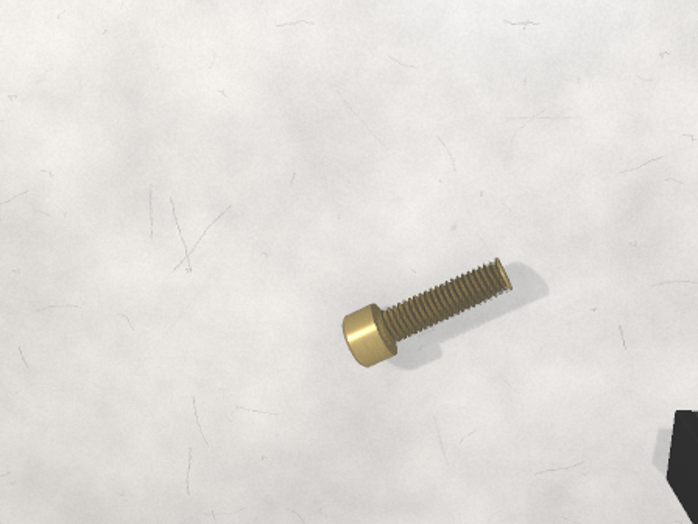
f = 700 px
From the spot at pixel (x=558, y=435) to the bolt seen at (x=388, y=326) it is 73 mm.
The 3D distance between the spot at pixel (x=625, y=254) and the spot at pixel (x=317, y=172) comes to 105 mm.
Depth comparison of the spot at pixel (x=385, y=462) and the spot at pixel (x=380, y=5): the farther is the spot at pixel (x=385, y=462).
